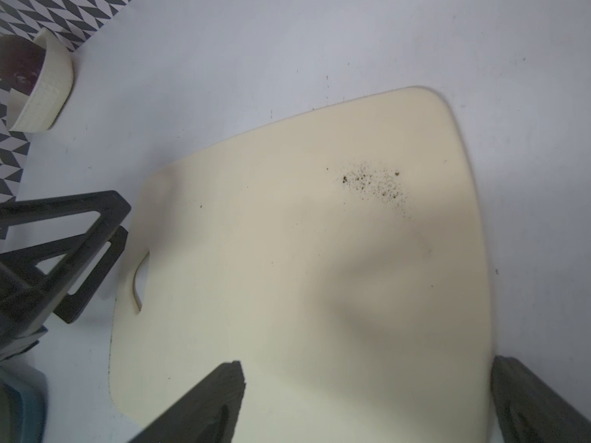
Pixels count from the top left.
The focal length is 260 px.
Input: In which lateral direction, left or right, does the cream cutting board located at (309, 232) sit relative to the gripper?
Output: left
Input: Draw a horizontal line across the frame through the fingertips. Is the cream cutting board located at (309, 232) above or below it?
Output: above
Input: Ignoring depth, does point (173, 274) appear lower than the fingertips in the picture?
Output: no
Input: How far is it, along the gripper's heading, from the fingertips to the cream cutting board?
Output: ~6.3 centimetres
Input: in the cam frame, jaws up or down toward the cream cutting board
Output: up
